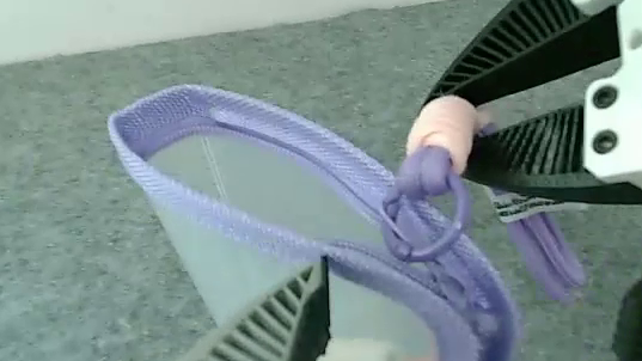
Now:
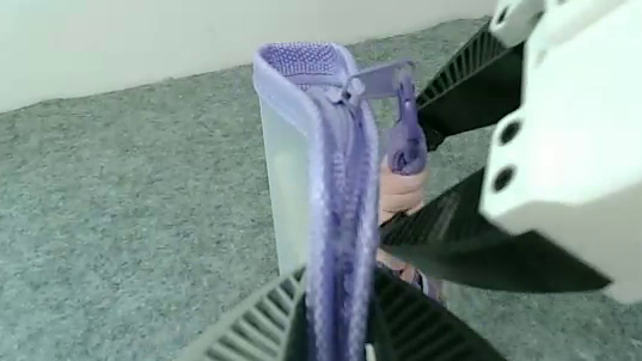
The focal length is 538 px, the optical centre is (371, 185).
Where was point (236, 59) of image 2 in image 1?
[137, 36]
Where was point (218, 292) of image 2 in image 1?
[114, 294]
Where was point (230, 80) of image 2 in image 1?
[128, 60]
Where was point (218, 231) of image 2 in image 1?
[114, 228]
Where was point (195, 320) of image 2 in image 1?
[89, 325]
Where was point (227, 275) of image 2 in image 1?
[124, 276]
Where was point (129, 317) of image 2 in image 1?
[14, 323]
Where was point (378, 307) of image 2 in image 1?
moved
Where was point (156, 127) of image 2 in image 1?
[43, 110]
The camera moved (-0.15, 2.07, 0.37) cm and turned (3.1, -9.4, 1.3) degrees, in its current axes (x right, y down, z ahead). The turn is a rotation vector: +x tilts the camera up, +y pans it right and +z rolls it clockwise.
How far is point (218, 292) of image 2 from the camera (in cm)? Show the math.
Match in image 1: (114, 294)
Lens distortion: small
Without the rotation = (114, 294) rotated by (-3.1, 9.4, -1.3) degrees = (216, 322)
Parallax in y = 322 − 292 = 30 px
Pixels from centre = 322 − 185 = 137 px
Depth = (focal length × move down − pixels from centre × move ahead) / parallax = (538 × 2.07 − 137 × 0.37) / 30 = (1113.66 − 50.69) / 30 = 1062.97 / 30 = 35.4 cm
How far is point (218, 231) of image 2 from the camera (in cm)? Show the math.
Match in image 1: (114, 228)
Lens distortion: small
Without the rotation = (114, 228) rotated by (-3.1, 9.4, -1.3) degrees = (216, 259)
Parallax in y = 259 − 231 = 28 px
Pixels from centre = 259 − 185 = 74 px
Depth = (focal length × move down − pixels from centre × move ahead) / parallax = (538 × 2.07 − 74 × 0.37) / 28 = (1113.66 − 27.38) / 28 = 1086.28 / 28 = 38.8 cm
